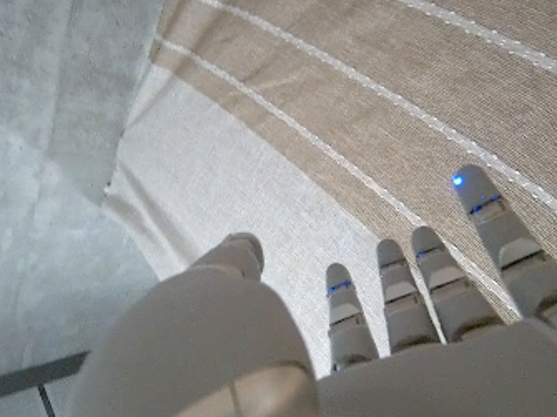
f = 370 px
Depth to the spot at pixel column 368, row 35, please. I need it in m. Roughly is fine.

0.55

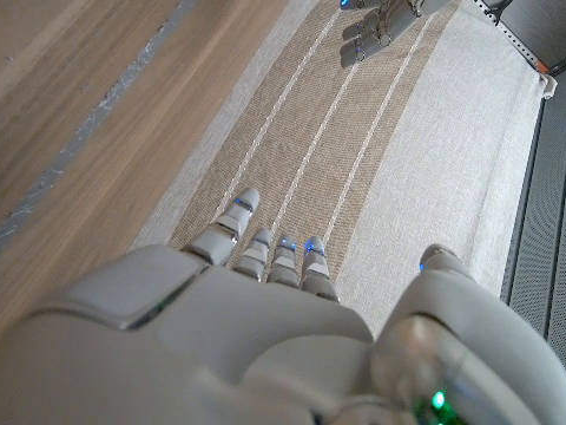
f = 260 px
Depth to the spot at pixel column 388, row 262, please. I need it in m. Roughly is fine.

0.55

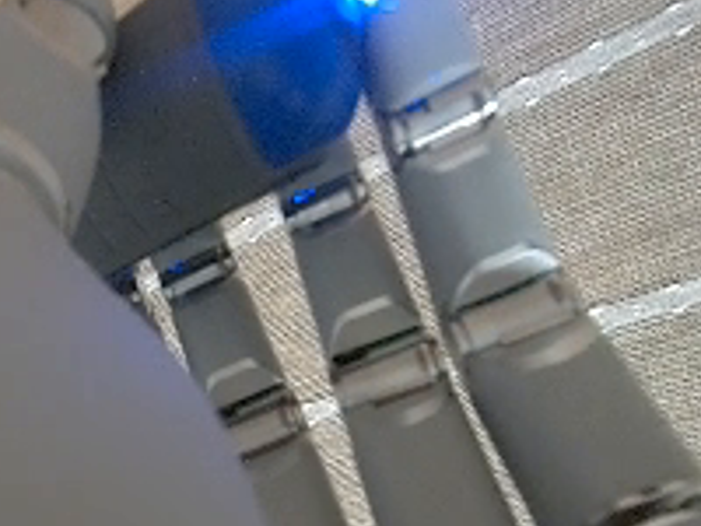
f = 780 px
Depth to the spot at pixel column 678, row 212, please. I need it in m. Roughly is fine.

0.42

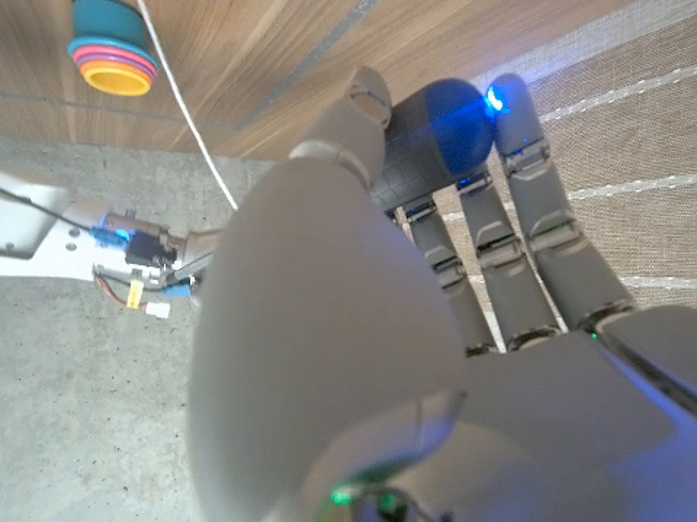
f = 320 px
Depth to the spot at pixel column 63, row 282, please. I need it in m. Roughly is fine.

0.75

